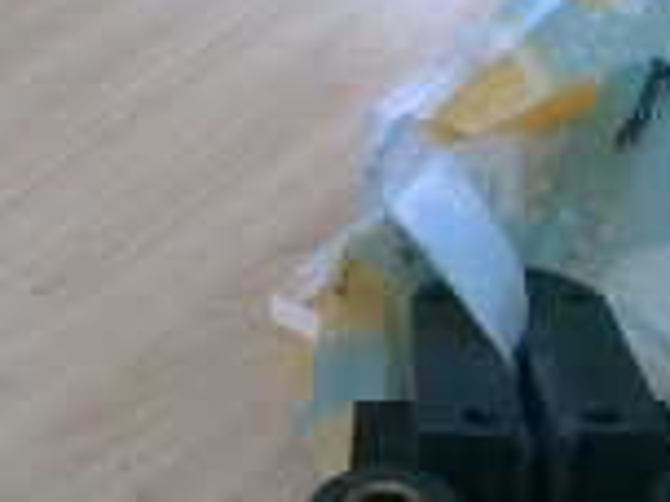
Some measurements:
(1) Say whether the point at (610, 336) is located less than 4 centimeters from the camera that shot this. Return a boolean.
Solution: false
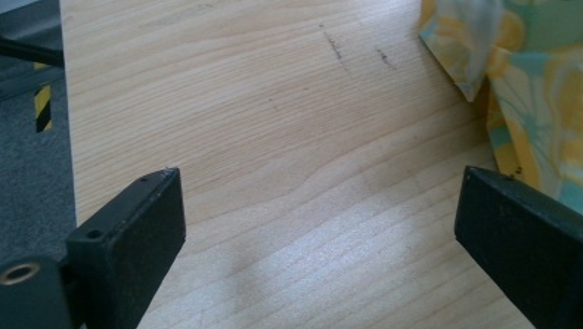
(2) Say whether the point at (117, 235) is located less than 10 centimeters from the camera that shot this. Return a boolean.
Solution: true
